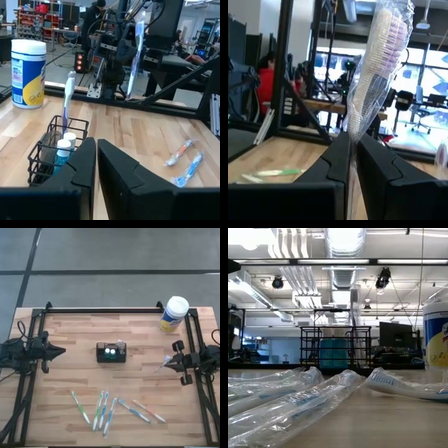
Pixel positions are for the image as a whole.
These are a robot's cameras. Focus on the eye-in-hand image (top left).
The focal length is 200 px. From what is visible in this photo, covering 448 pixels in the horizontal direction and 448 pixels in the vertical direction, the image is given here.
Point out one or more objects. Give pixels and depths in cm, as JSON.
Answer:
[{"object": "table", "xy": [125, 128], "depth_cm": 50.5}]

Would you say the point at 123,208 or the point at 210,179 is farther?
the point at 210,179

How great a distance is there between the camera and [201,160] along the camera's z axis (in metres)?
0.447

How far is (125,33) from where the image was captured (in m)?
0.523

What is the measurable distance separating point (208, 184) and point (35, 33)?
4180 millimetres

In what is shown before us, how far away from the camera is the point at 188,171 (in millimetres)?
408

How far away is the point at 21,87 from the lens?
1.580 feet

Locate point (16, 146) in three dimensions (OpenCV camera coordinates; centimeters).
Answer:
(-18.7, 7.4, 37.3)

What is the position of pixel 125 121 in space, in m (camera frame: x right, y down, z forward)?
(0.038, 0.030, 0.534)

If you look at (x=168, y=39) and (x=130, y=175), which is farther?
(x=168, y=39)

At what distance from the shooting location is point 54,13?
3.811m

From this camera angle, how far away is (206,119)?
2.177 feet

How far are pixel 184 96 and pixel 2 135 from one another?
61.8cm

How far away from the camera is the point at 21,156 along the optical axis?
1.159ft

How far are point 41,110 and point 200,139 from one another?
1.324 feet

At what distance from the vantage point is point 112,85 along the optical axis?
615 mm

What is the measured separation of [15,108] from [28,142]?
149 millimetres

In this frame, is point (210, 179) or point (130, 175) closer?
point (130, 175)
